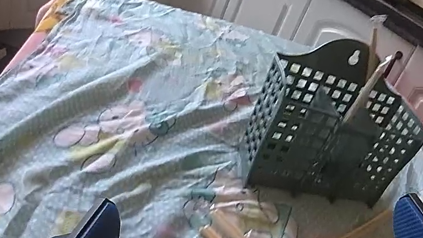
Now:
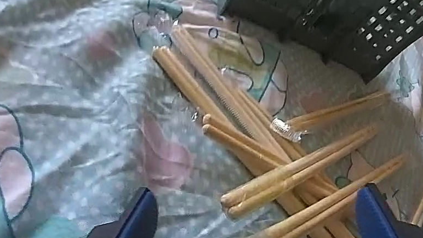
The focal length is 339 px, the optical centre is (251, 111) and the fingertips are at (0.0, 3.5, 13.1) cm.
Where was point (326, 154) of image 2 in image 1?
out of view
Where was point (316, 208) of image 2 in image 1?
out of view
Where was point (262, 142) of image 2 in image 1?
out of view
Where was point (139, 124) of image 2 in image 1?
out of view
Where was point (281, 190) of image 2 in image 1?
out of view
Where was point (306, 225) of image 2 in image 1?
out of view
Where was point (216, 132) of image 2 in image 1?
out of view
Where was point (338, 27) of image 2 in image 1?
[341, 169]
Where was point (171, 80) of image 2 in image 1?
out of view
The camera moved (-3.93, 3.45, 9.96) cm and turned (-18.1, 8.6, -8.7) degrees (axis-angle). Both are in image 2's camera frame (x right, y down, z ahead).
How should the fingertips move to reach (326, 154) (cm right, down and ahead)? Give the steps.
Match in image 1: out of view, so can't triangulate
Depth: about 19.9 cm
Right of the camera = (x - centre x) * depth / focal length = (326 - 251) * 19.9 / 339 = 4.4 cm
Down from the camera = (y - centre y) * depth / focal length = (154 - 111) * 19.9 / 339 = 2.5 cm
Offset = (right, down, depth) - fingertips = (4.4, 2.5, 19.9) - (0.0, 3.5, 13.1) = (4.4, -1.0, 6.8) cm
Between the fingers? no
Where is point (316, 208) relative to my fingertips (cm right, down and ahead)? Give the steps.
Match in image 1: out of view, so can't triangulate
Depth: about 16.0 cm
Right of the camera: about 3.2 cm
Down from the camera: about 4.8 cm
Offset = (right, down, depth) - fingertips = (3.2, 4.8, 16.0) - (0.0, 3.5, 13.1) = (3.2, 1.3, 2.9) cm
Between the fingers? no
